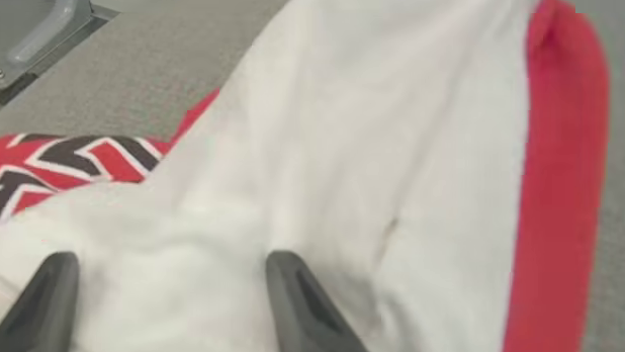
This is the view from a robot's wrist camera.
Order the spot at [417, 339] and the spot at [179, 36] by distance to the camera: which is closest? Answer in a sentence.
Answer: The spot at [417, 339] is in front.
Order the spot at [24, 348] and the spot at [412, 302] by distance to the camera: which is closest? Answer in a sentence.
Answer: The spot at [24, 348] is in front.
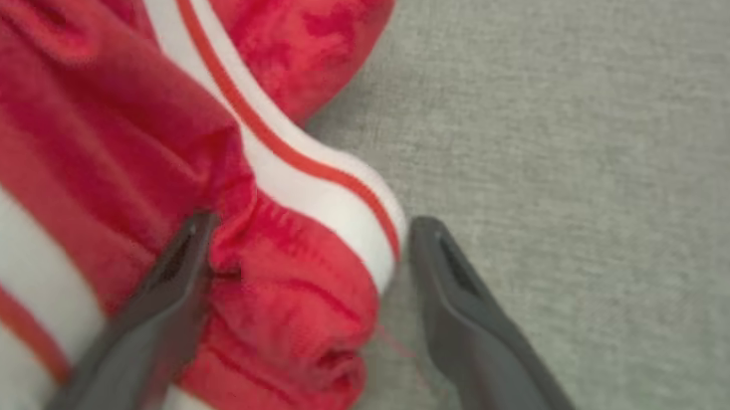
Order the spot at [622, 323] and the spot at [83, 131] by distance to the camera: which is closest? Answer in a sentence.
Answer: The spot at [83, 131] is in front.
